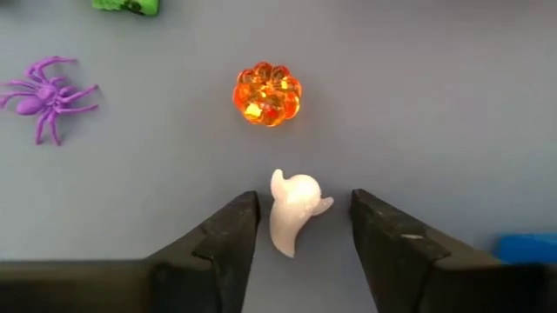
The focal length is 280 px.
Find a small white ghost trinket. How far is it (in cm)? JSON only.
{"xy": [292, 213], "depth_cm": 9.6}
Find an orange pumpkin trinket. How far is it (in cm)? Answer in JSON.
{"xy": [267, 92], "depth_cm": 9.3}
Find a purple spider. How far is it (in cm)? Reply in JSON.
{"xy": [43, 94], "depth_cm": 10.0}
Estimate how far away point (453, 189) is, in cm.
10.4
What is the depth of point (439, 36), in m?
0.103
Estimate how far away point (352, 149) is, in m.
0.104
